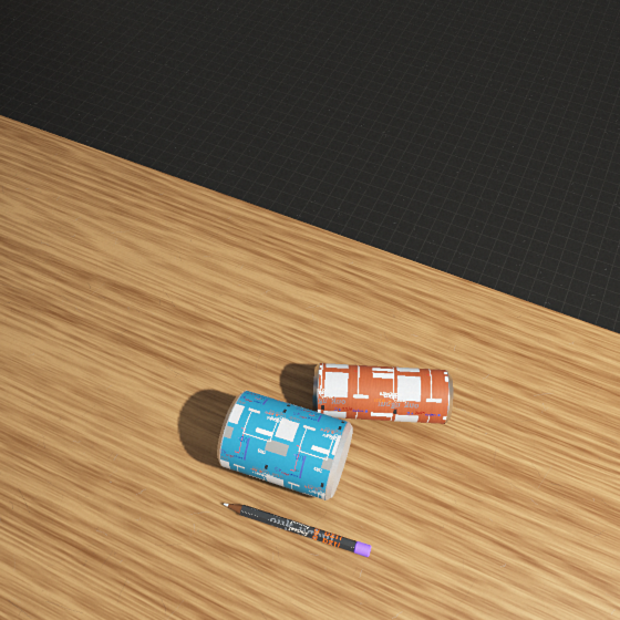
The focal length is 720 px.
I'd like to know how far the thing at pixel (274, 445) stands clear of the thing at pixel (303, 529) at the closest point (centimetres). 2.6 cm.
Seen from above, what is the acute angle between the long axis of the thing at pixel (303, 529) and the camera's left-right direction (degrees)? 18 degrees.
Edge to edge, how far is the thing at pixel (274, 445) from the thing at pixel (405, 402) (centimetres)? 0.8 cm.
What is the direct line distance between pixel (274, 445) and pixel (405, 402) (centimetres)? 13.7 cm.
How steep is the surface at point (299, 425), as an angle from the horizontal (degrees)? 9 degrees.
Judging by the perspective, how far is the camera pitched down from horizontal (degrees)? 55 degrees.
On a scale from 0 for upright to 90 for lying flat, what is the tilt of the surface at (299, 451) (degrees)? 64 degrees.
